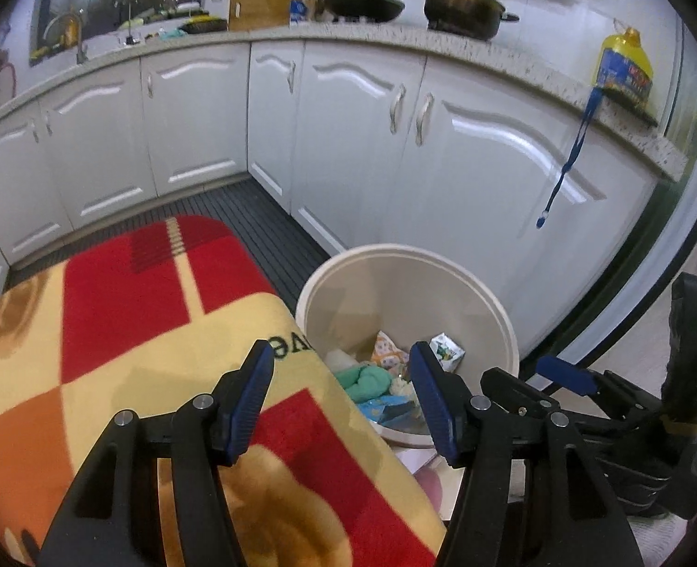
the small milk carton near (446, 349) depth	15.5 inches
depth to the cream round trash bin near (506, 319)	13.0 inches
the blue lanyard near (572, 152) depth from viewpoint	10.4 inches
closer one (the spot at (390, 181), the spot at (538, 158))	the spot at (538, 158)
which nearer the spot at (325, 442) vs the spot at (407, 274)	the spot at (325, 442)
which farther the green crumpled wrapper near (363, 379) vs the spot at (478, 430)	the green crumpled wrapper near (363, 379)
